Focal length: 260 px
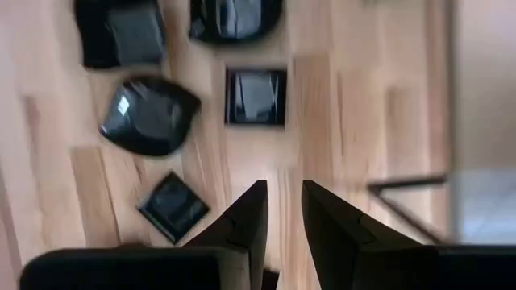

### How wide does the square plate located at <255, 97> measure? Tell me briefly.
The square plate located at <255, 97>: about 63 mm.

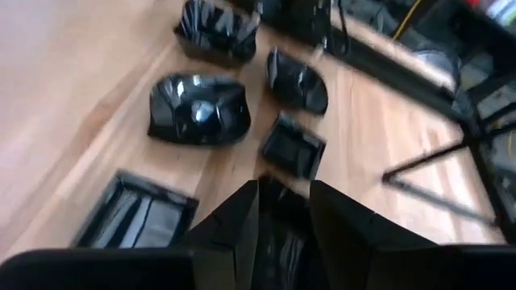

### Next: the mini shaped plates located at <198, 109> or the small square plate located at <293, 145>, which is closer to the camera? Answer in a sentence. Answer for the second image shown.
It's the mini shaped plates.

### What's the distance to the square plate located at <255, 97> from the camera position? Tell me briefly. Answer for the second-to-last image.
About 272 mm.

